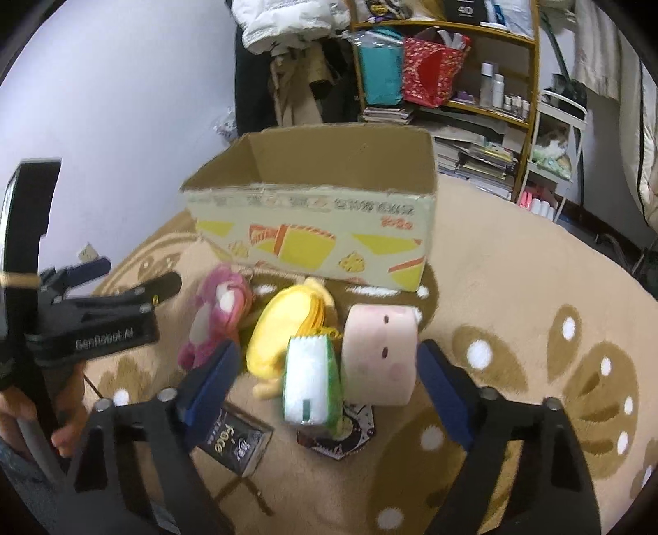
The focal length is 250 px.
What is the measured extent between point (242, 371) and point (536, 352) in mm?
285

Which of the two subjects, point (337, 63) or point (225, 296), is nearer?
point (225, 296)

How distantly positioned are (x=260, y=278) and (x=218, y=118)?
1119mm

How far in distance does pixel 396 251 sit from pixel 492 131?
3.121 ft

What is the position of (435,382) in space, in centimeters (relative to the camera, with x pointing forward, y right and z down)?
(8.3, 4.0, 4.1)

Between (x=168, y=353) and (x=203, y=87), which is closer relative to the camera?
(x=168, y=353)

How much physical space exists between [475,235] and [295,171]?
255 mm

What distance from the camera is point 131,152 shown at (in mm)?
762

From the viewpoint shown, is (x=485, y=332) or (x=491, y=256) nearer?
(x=485, y=332)

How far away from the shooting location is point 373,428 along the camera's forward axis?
168 mm

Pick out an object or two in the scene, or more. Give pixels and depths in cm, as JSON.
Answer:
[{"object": "green-and-white packet", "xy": [311, 379], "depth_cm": 13.1}, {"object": "open cardboard box", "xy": [325, 243], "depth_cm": 22.0}, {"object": "yellow plush", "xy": [280, 329], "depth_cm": 18.7}, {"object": "small black box", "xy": [237, 443], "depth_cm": 15.8}, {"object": "pink bear plush", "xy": [218, 313], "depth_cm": 20.5}, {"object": "carpet", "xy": [514, 288], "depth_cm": 22.1}]

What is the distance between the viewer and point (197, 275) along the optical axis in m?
0.30

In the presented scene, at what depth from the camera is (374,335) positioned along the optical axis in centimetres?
16.8

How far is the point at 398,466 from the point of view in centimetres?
14.7

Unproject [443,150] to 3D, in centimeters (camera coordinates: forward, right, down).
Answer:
(86.2, 46.6, -49.5)

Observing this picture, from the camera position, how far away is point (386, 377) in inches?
6.03

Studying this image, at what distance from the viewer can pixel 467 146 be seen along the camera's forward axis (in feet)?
2.61

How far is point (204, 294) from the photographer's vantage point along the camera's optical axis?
0.23m
